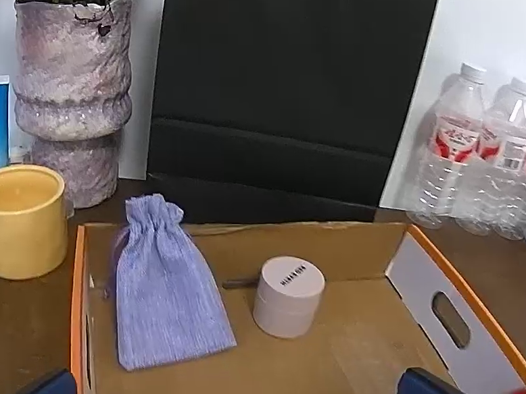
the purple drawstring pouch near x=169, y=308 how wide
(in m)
~0.078 m.
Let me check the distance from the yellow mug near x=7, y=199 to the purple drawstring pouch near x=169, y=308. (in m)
~0.218 m.
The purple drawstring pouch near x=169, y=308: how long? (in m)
~0.135 m.
